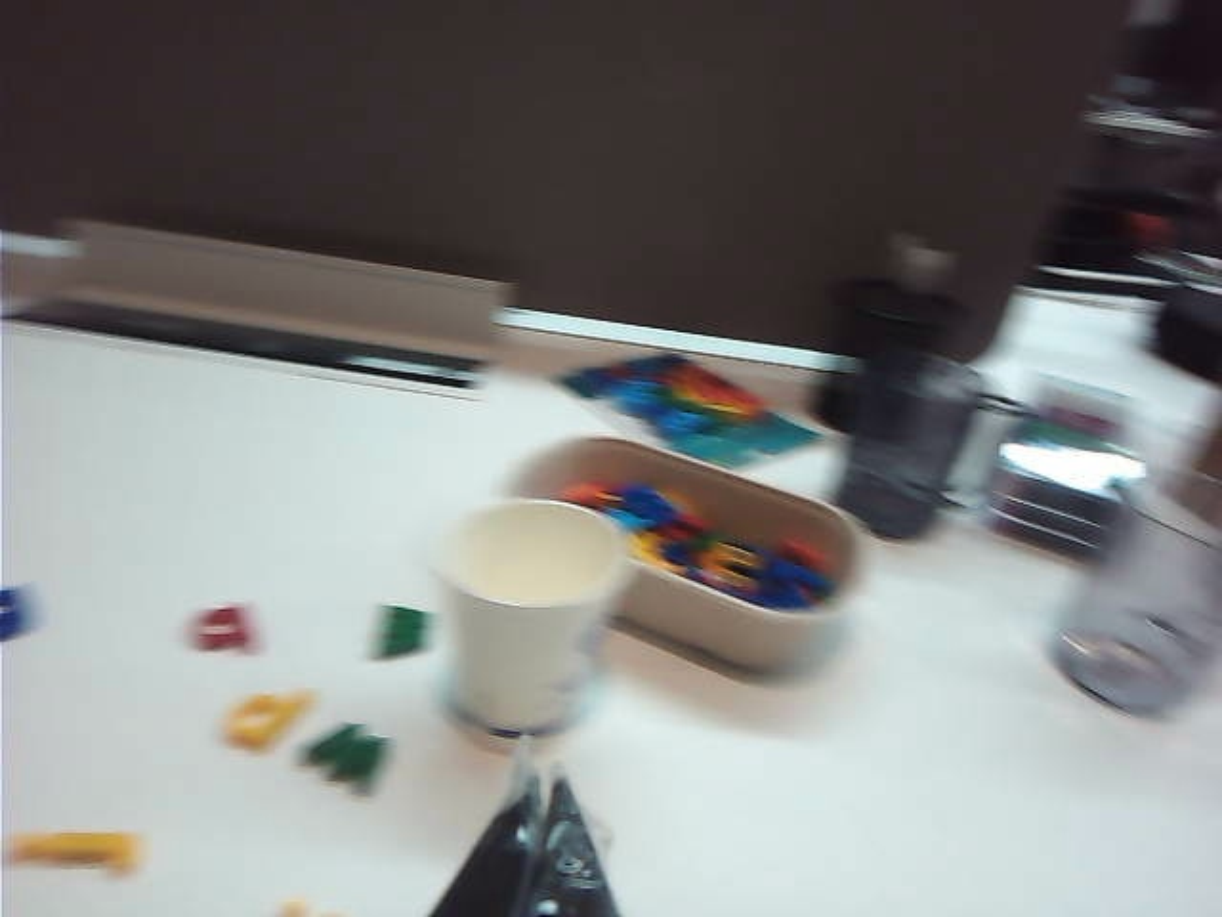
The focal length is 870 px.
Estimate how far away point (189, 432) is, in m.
0.55
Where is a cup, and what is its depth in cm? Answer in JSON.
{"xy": [537, 572], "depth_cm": 37.6}
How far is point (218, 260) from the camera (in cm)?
71.8
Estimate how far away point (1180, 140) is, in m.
3.76
